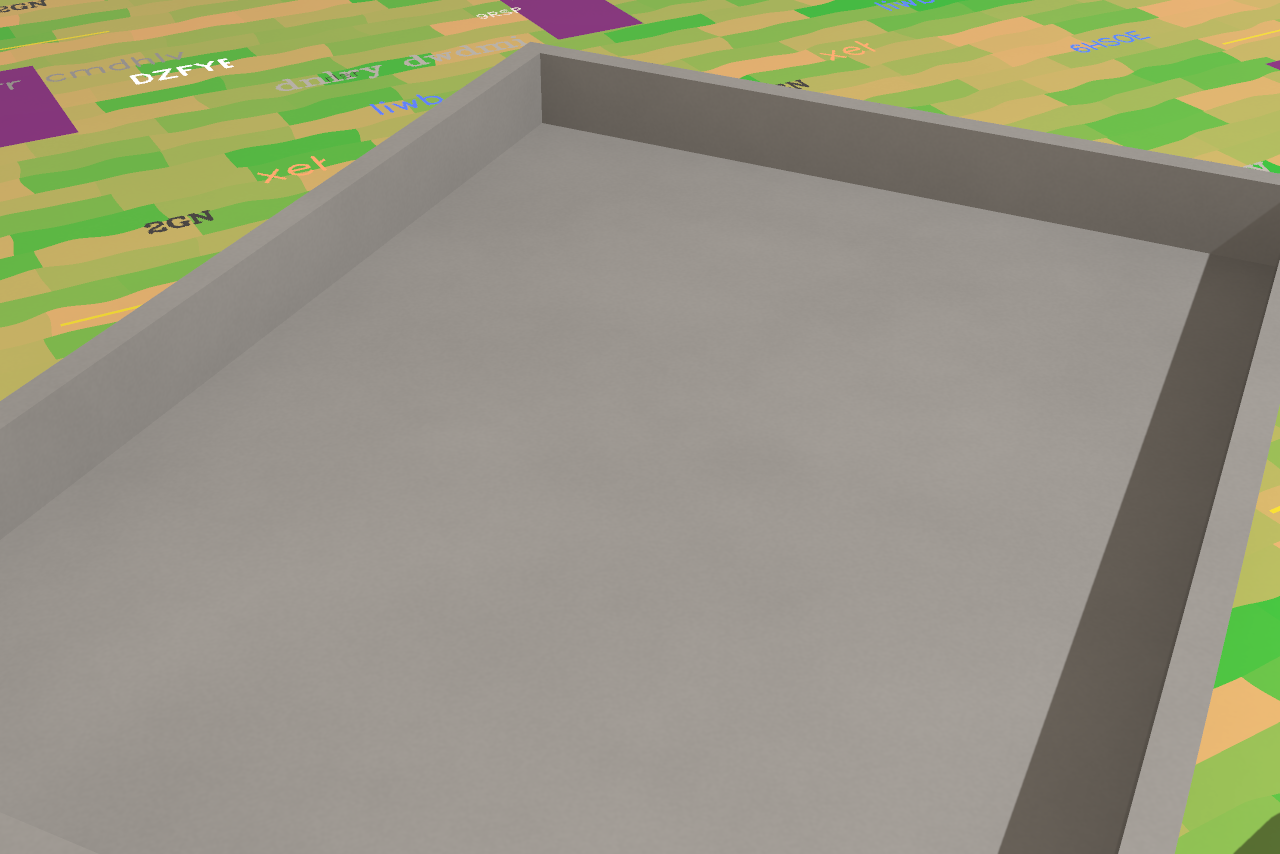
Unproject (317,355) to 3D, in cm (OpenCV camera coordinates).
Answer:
(-6.1, -1.3, 29.8)

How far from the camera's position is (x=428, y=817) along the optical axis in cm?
20.4

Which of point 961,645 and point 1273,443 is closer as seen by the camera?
point 961,645

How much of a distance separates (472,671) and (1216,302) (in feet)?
0.581

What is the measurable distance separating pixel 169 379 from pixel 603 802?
122mm

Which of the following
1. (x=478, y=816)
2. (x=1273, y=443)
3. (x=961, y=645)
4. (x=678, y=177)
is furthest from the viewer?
(x=678, y=177)

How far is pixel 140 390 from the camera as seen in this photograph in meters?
0.274

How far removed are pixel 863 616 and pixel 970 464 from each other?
0.046 meters

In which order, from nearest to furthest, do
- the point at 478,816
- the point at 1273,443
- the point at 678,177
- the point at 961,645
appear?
the point at 478,816
the point at 961,645
the point at 1273,443
the point at 678,177

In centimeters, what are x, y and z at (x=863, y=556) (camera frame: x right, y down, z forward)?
(3.5, 2.0, 24.9)

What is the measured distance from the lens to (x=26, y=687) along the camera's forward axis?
0.733ft

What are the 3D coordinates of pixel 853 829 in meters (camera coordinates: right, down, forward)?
(0.027, 0.052, 0.203)

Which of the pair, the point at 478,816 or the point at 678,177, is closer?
the point at 478,816

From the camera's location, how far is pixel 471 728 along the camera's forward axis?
0.217 meters

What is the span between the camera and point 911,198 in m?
0.356

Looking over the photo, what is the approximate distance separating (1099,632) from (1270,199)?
0.133 metres

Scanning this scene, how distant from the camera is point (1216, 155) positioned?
1.261 ft

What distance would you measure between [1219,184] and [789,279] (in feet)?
0.299

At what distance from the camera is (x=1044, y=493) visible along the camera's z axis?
10.38 inches

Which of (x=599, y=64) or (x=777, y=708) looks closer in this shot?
(x=777, y=708)

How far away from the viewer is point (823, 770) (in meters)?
0.211

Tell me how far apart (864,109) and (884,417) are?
0.099 m

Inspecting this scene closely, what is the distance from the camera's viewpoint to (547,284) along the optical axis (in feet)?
1.056
